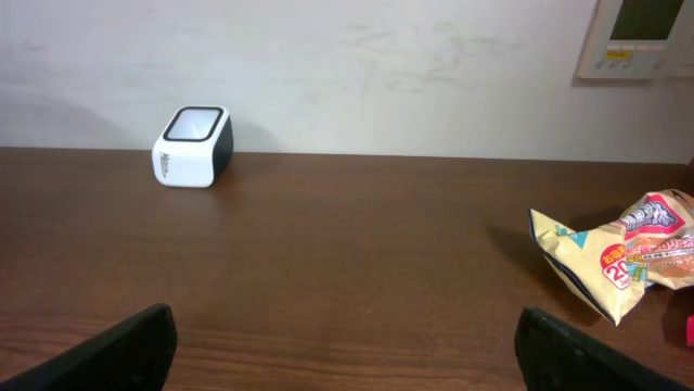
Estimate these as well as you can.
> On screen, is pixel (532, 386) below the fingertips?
Yes.
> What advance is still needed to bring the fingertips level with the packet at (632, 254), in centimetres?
Approximately 20 cm.
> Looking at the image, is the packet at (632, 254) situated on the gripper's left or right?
Right.
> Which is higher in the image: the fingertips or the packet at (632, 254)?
The packet at (632, 254).
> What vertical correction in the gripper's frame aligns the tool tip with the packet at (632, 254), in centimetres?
11 cm down.
